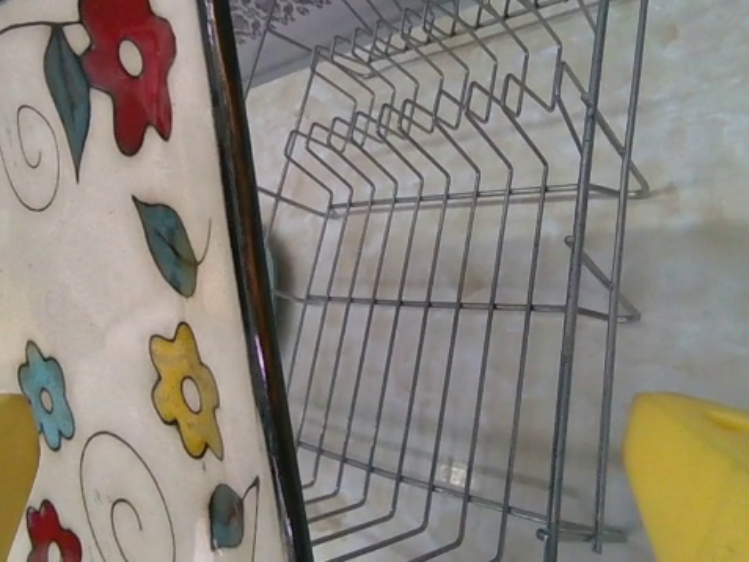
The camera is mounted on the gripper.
Operator: Tell me whether the plate at column 60, row 281 is left or right of the end effector.
Robot: left
Operator: In this image, how far are the gripper's fingertips from the rack at column 484, row 281? Roughly is fine. Say it as you would aloud.
Robot: three hundred fifty-one millimetres
Operator: How far to go forward till I'm level with the plate at column 60, row 281? Roughly is fine. Say it as you would aloud.
Robot: eighty-two millimetres
